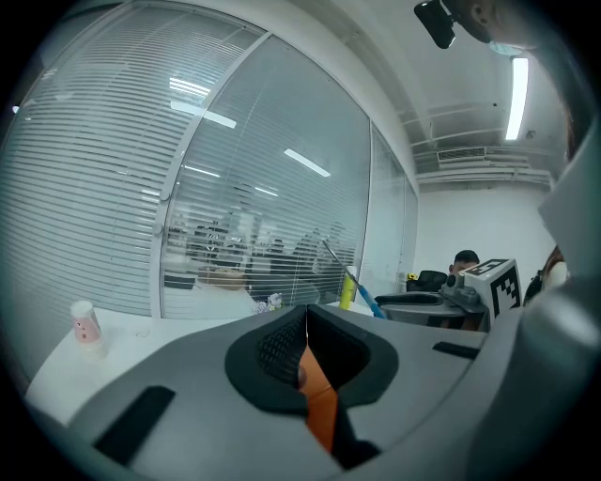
distance from camera to the spot at pixel x=429, y=216? Answer: Depth: 2.219 m.
distance from camera to the spot at pixel x=401, y=162? Answer: Depth: 1.555 m.
distance from camera to the spot at pixel x=309, y=162? Answer: Depth: 0.629 m.
distance from camera to the spot at pixel x=358, y=151? Answer: Depth: 0.879 m.
